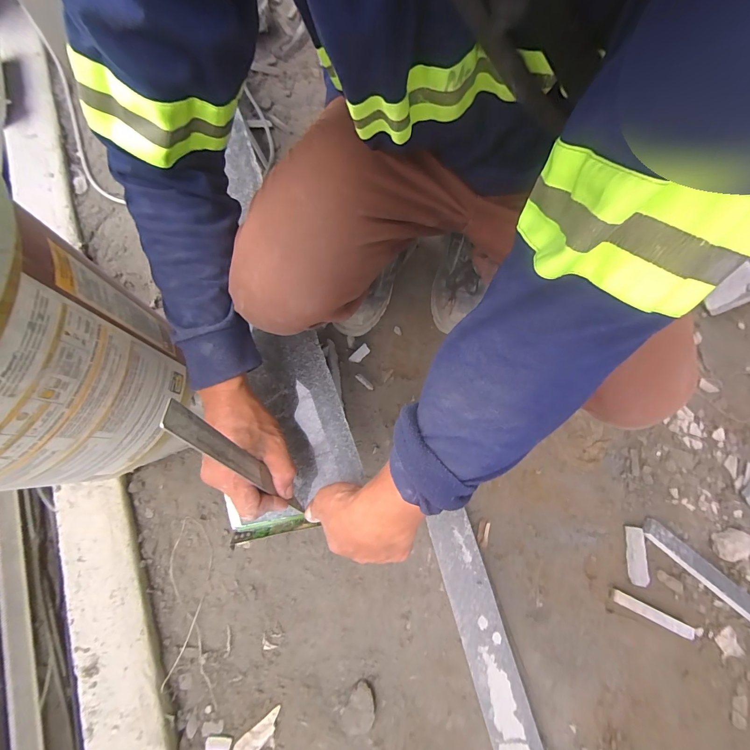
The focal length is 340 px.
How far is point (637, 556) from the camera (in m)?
0.59
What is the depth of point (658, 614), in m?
0.56
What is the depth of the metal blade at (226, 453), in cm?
32.6
